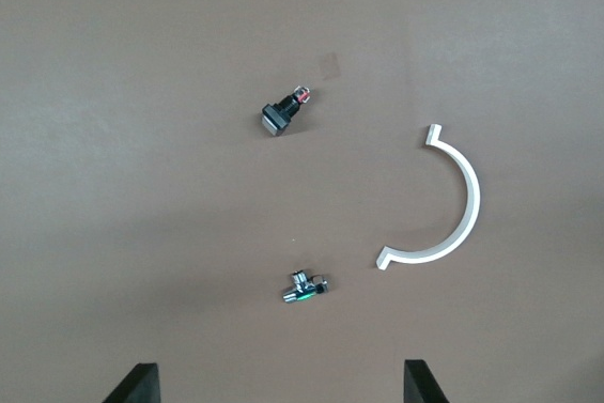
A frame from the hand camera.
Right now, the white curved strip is 38.2 centimetres from the gripper tips.
